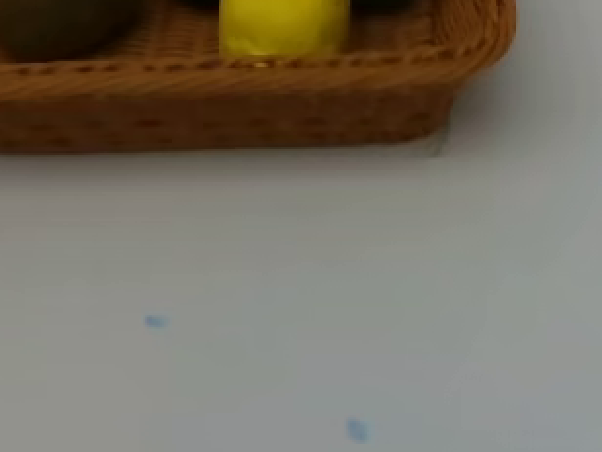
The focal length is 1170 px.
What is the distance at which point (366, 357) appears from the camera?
18.13 inches

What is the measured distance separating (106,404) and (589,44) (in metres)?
0.304

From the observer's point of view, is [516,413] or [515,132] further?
[515,132]

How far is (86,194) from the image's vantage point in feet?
1.770

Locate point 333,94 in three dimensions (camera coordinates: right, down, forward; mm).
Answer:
(13, -54, 491)

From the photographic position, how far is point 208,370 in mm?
463

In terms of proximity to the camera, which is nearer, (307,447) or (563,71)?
(307,447)

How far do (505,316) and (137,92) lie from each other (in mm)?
175

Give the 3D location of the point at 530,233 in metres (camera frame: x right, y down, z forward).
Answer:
(0.099, 0.003, 0.500)

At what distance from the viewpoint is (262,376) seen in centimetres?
45.8

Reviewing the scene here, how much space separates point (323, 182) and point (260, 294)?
70 mm

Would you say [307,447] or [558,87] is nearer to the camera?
[307,447]

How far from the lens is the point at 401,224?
1.678 feet

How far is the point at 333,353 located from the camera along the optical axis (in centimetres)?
46.3

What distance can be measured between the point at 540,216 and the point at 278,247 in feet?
0.377

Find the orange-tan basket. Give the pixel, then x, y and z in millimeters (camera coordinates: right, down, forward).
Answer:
(186,108), at (-48, -50, 515)

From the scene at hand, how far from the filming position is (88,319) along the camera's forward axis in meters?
0.487

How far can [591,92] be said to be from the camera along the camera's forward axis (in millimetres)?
565
